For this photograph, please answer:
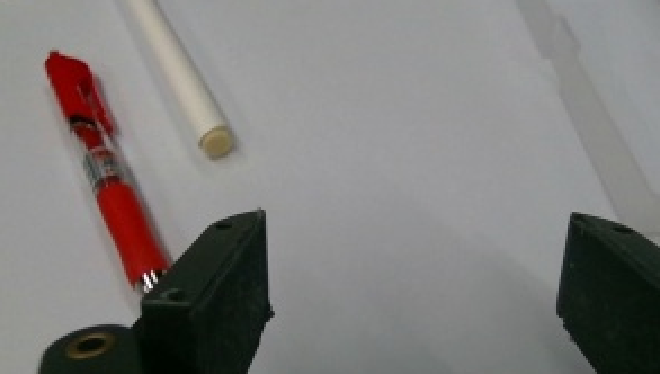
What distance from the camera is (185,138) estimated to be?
189 mm

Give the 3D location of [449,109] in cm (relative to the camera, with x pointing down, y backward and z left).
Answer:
(-3.0, -18.8, -4.6)

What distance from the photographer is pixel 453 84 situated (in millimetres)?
197

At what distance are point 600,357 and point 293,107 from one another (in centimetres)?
14.3

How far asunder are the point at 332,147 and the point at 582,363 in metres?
0.106

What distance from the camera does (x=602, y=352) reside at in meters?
0.081

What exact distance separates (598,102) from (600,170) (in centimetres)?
2.8

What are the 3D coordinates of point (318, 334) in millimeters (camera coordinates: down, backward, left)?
(41, -134, 3)

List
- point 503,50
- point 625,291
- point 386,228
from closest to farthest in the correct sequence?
point 625,291 → point 386,228 → point 503,50

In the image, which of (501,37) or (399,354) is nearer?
(399,354)

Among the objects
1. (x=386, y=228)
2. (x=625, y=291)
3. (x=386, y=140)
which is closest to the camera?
(x=625, y=291)

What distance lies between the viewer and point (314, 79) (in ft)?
0.676

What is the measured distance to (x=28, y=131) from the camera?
0.199m

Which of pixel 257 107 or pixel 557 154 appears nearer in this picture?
pixel 557 154

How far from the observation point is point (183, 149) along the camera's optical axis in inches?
7.30

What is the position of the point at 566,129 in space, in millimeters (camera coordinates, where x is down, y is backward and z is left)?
(-21, -177, -88)

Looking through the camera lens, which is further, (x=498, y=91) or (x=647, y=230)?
(x=498, y=91)

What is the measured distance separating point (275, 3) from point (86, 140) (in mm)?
116

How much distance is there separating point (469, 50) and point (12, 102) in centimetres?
19.3

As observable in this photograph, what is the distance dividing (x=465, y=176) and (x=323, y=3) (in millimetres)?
126

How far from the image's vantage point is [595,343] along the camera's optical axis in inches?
3.29

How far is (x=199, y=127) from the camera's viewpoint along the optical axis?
181 mm

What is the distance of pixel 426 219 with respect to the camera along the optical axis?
155 mm
